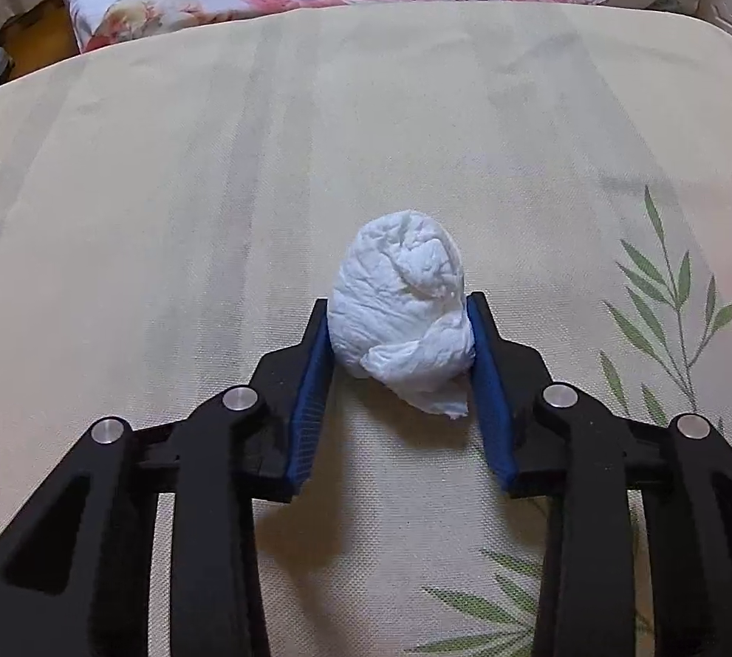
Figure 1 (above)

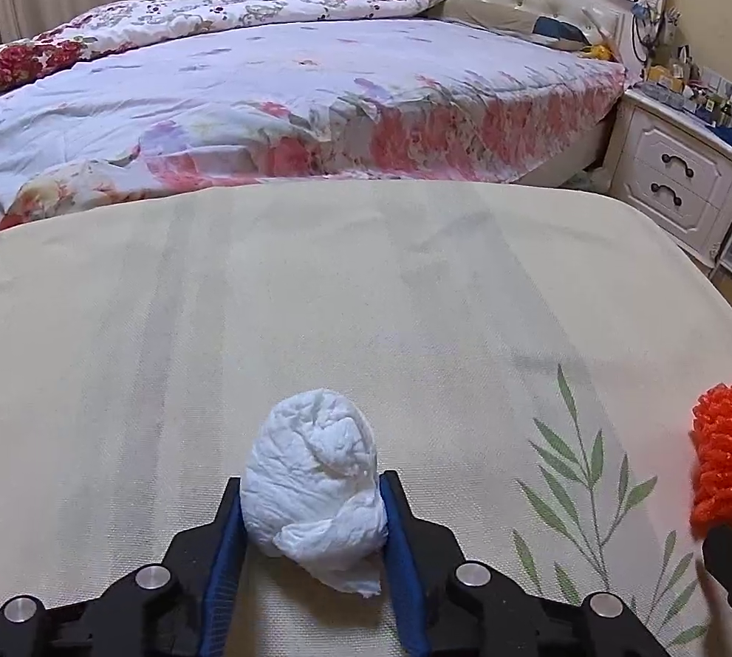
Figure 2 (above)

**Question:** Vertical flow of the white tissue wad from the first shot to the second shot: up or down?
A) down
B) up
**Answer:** A) down

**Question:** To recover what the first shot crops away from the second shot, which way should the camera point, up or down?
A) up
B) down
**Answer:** A) up

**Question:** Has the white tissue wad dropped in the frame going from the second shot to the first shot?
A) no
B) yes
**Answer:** A) no

